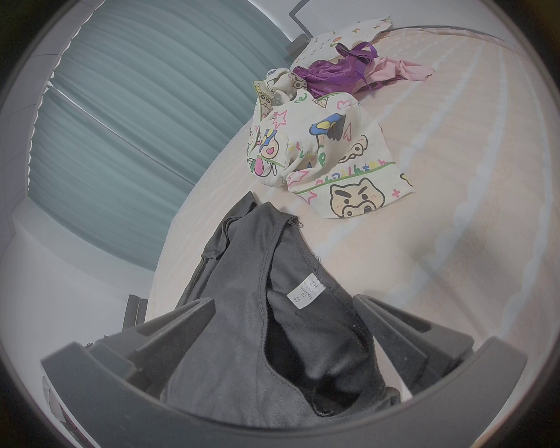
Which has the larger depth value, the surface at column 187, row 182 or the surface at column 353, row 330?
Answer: The surface at column 187, row 182
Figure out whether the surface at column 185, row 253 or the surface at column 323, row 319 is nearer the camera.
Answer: The surface at column 323, row 319
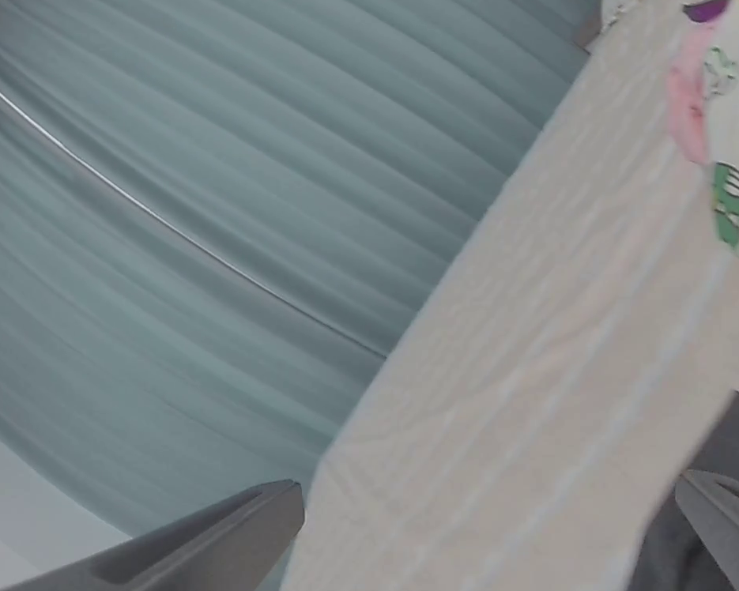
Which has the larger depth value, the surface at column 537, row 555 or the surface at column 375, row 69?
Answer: The surface at column 375, row 69
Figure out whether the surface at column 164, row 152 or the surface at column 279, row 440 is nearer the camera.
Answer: The surface at column 164, row 152
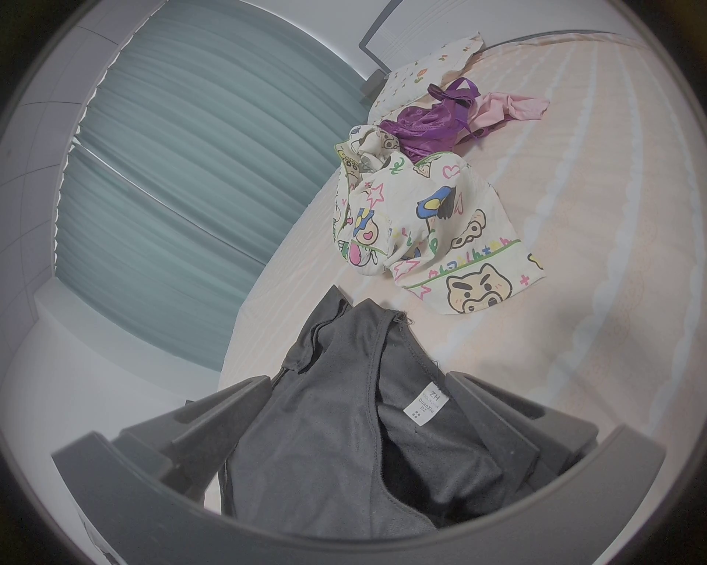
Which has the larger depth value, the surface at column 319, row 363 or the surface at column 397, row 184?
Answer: The surface at column 319, row 363
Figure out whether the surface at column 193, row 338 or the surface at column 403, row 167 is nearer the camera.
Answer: The surface at column 403, row 167
